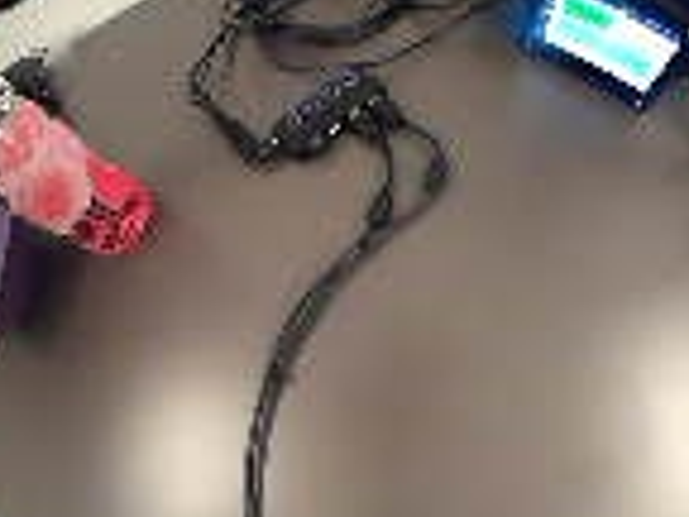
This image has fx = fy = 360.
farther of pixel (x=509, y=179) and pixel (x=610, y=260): Pixel (x=509, y=179)
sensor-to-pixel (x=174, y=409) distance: 252 millimetres
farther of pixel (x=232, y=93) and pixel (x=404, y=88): Pixel (x=232, y=93)
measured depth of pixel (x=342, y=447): 207 millimetres
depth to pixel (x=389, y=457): 196 millimetres
